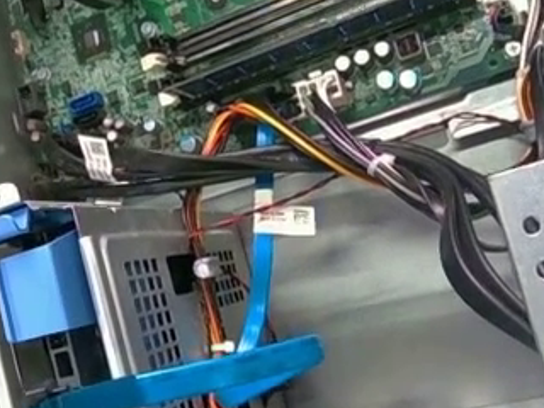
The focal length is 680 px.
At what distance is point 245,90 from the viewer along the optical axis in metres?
0.323

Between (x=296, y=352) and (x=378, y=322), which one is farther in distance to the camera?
(x=378, y=322)

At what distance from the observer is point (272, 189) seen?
0.977 ft

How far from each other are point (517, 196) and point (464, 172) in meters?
0.085

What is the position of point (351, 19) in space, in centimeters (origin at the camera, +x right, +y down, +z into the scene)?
(3.2, -7.6, 28.4)

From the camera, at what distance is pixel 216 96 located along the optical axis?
1.065ft

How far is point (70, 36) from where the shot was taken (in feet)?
1.181

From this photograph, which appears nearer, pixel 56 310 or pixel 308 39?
pixel 56 310

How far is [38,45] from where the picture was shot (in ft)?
1.200

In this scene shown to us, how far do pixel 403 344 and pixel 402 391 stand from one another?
0.023 m

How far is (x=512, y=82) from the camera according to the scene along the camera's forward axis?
301 millimetres

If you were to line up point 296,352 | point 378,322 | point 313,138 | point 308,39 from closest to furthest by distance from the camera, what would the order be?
point 296,352 < point 313,138 < point 308,39 < point 378,322

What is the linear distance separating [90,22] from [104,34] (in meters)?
0.011

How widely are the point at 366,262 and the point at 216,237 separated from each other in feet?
0.257

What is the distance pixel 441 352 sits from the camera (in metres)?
0.319

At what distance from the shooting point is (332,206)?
33.5cm

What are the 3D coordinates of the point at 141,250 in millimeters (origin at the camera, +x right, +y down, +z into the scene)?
(-47, 17, 239)
